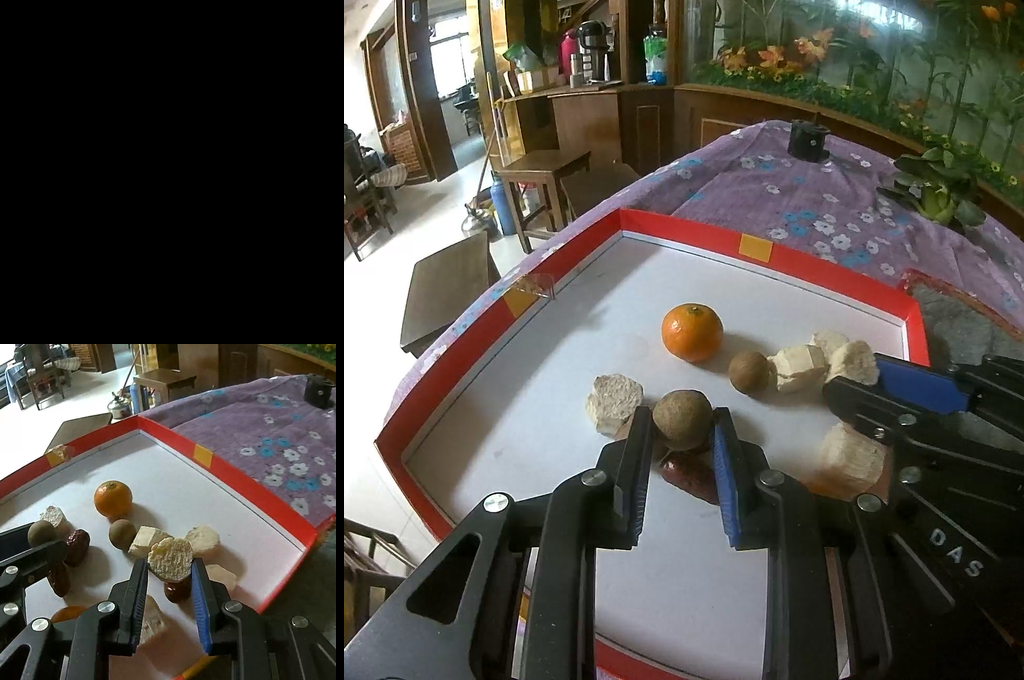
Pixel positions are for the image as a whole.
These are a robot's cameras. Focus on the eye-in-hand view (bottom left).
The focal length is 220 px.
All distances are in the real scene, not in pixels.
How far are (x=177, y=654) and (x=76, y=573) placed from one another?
0.095 m

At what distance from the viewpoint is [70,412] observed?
2.089 m

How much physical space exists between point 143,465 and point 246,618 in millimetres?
203

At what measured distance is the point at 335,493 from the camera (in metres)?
0.203

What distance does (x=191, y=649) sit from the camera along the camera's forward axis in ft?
0.393

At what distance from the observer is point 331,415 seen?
1.038ft

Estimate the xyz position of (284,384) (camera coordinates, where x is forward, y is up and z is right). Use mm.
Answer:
(395, 295, 273)

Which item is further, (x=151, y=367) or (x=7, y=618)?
(x=151, y=367)

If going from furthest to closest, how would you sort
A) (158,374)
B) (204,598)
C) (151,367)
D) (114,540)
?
(151,367), (158,374), (114,540), (204,598)

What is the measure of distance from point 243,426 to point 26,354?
2.911 m

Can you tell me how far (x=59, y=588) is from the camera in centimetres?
13.8

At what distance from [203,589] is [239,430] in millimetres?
263

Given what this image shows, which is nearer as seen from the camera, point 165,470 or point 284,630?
point 284,630

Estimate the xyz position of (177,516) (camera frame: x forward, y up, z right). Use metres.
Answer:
(0.191, -0.004, 0.008)

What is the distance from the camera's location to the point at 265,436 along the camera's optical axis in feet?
0.904

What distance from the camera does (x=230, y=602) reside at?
0.079 m

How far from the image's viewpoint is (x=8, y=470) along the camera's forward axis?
5.074 ft
